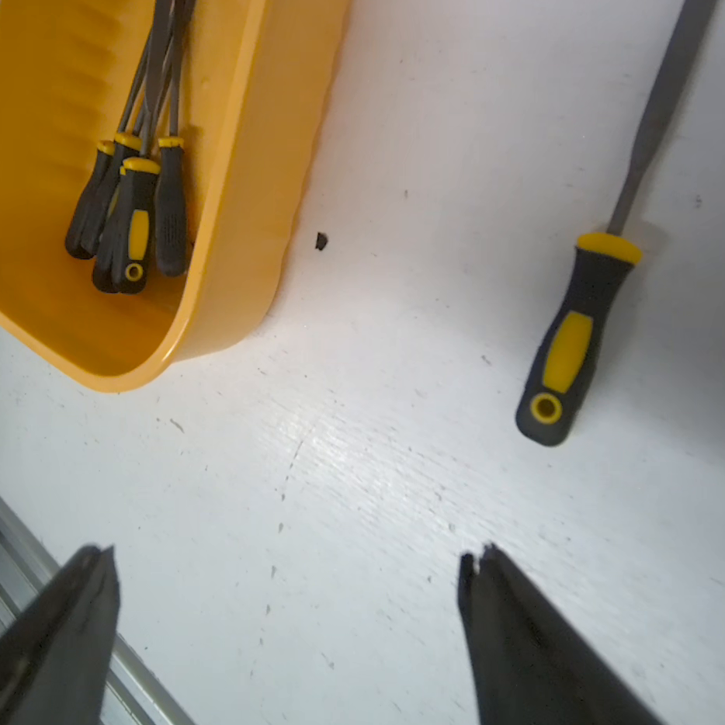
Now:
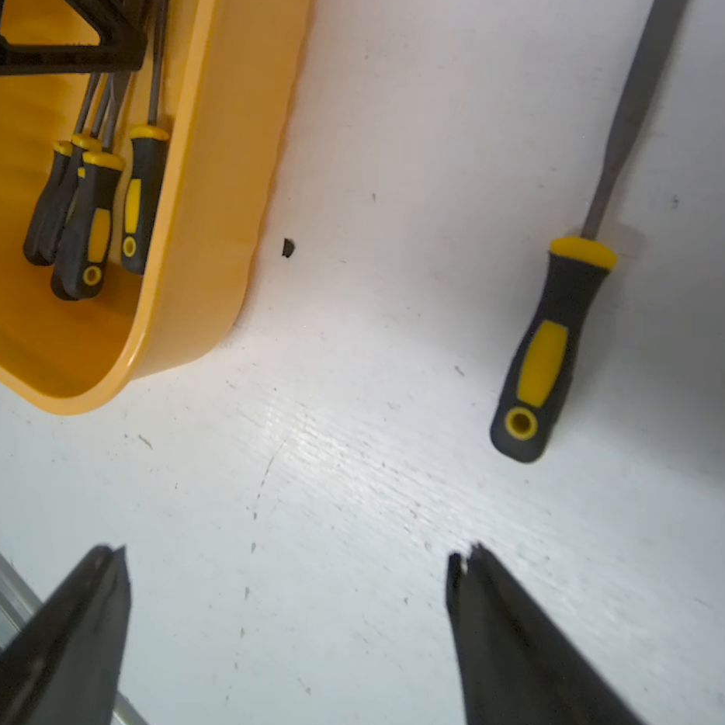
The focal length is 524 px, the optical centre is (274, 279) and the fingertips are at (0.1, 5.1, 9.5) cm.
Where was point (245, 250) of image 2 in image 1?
[279, 243]
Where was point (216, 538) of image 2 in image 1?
[244, 518]
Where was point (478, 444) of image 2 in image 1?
[503, 429]
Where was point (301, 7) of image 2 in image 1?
[338, 13]
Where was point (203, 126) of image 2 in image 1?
[249, 124]
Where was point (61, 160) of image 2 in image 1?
[103, 158]
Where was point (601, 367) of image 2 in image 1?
[624, 356]
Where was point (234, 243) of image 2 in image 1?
[269, 236]
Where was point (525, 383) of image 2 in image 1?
[550, 371]
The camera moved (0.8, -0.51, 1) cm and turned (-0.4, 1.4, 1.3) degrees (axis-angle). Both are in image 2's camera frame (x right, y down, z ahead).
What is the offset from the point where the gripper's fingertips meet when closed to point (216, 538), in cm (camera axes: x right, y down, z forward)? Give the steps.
Same point in image 1: (244, 518)
Lens distortion: small
Without the rotation = (244, 518) rotated by (0.4, -1.4, -1.3) degrees = (237, 515)
Shift in y = 515 - 538 = -23 px
Pixels from centre = 515 - 279 = 236 px
Depth = (focal length * move down - pixels from centre * move ahead) / shift = (524 * (-0.51) - 236 * 1) / (-23) = (-267.24 - 236) / (-23) = -503.24 / (-23) = 21.9 cm
Right of the camera: about -2.5 cm
Down from the camera: about 10.1 cm
Offset = (right, down, depth) - fingertips = (-2.5, 10.1, 21.9) - (0.1, 5.1, 9.5) = (-2.6, 5.0, 12.4) cm
Would closing now pinch that exact spot? no
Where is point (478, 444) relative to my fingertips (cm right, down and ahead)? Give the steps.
Same point in image 1: (503, 429)
Lens distortion: small
Without the rotation = (503, 429) rotated by (0.4, -1.4, -1.3) degrees = (491, 419)
Shift in y = 419 - 444 = -25 px
Pixels from centre = 419 - 279 = 140 px
Depth = (focal length * move down - pixels from centre * move ahead) / shift = (524 * (-0.51) - 140 * 1) / (-25) = (-267.24 - 140) / (-25) = -407.24 / (-25) = 16.3 cm
Right of the camera: about 6.3 cm
Down from the camera: about 4.8 cm
Offset = (right, down, depth) - fingertips = (6.3, 4.8, 16.3) - (0.1, 5.1, 9.5) = (6.2, -0.3, 6.8) cm
Would closing now pinch that exact spot? no
